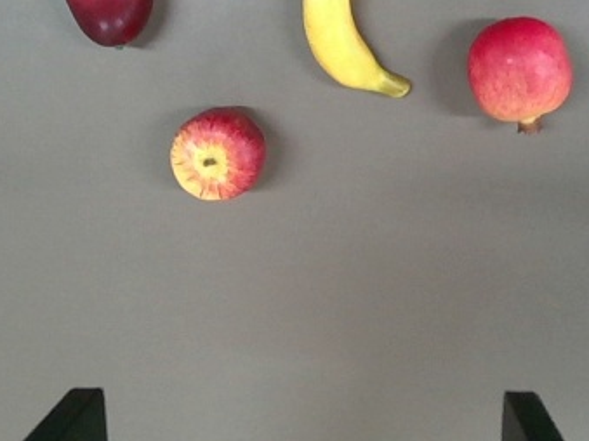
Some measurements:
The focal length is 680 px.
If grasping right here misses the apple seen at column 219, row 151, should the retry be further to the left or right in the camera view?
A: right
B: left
B
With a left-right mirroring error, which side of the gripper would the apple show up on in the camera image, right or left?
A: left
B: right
B
